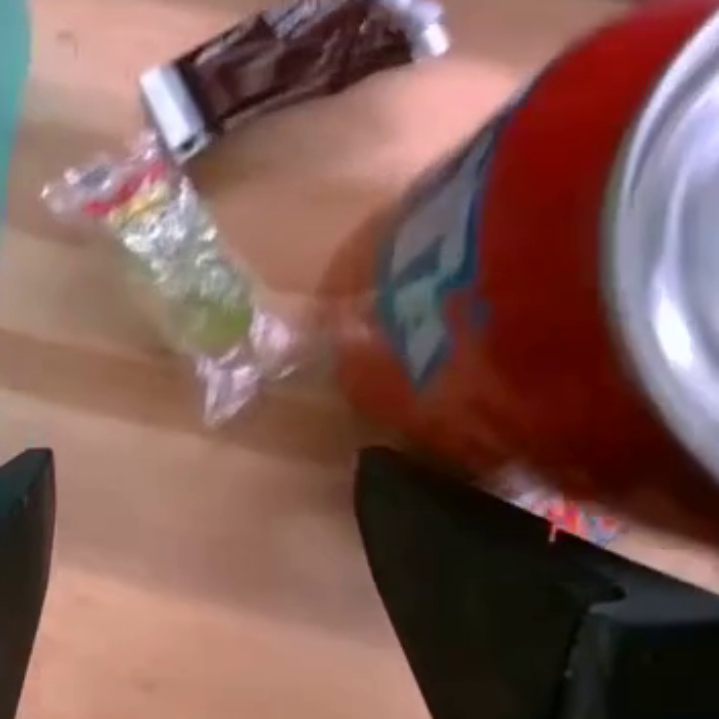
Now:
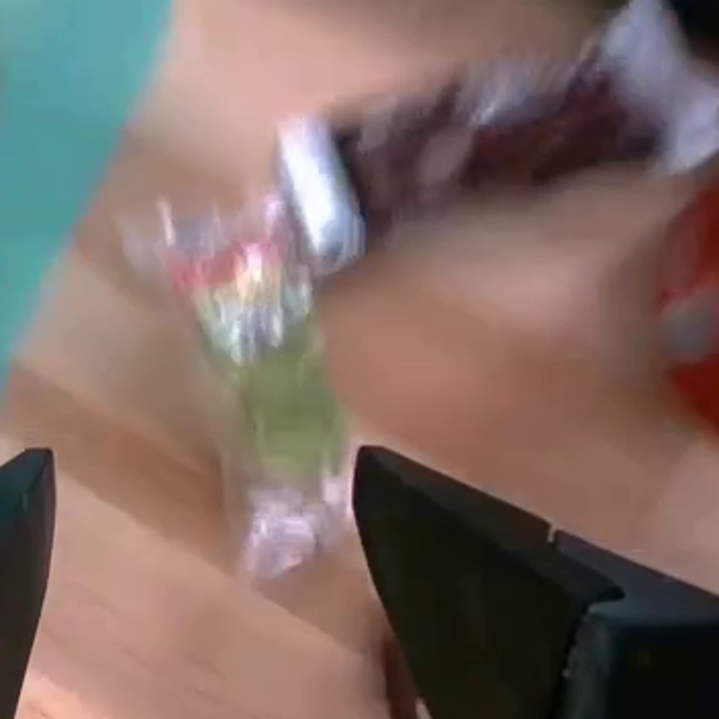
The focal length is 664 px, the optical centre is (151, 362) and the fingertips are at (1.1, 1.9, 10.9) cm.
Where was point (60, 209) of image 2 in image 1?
out of view
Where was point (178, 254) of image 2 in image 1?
[90, 202]
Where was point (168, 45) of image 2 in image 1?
[36, 50]
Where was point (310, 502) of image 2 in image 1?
[246, 356]
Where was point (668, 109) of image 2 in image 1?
[411, 23]
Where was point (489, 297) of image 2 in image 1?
[317, 170]
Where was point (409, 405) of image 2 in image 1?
[294, 258]
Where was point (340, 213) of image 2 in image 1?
[191, 123]
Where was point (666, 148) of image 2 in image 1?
[417, 50]
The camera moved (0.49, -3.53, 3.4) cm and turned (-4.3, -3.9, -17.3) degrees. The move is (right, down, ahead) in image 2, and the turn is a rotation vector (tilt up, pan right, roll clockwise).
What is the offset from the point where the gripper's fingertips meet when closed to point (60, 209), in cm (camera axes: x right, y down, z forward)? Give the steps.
In image 1: out of view, so can't triangulate
Depth by eye ≈ 14.9 cm
Right of the camera = (x − centre x) × depth / focal length = (60 − 151) × 14.9 / 664 = -2.0 cm
Down from the camera = (y − centre y) × depth / focal length = (209 − 362) × 14.9 / 664 = -3.4 cm
Offset = (right, down, depth) − fingertips = (-2.0, -3.4, 14.9) − (1.1, 1.9, 10.9) = (-3.1, -5.3, 4.0) cm
Between the fingers? no
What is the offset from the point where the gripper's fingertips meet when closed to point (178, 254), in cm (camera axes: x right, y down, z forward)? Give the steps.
In image 1: (90, 202)
Lens distortion: small
With the camera's turn undone = (90, 202) rotated by (4.3, 3.9, 17.3) degrees = (193, 145)
Shift in y = 145 − 254 = -109 px
Pixels from centre = 145 − 362 = -217 px
Depth = (focal length × move down − pixels from centre × move ahead) / shift = (664 × (-3.53) − (-217) × 3.4) / (-109) = (-2343.92 − (-737.8)) / (-109) = -1606.12 / (-109) = 14.7 cm
Right of the camera = (x − centre x) × depth / focal length = (178 − 151) × 14.7 / 664 = 0.6 cm
Down from the camera = (y − centre y) × depth / focal length = (254 − 362) × 14.7 / 664 = -2.4 cm
Offset = (right, down, depth) − fingertips = (0.6, -2.4, 14.7) − (1.1, 1.9, 10.9) = (-0.5, -4.3, 3.8) cm
Between the fingers? no
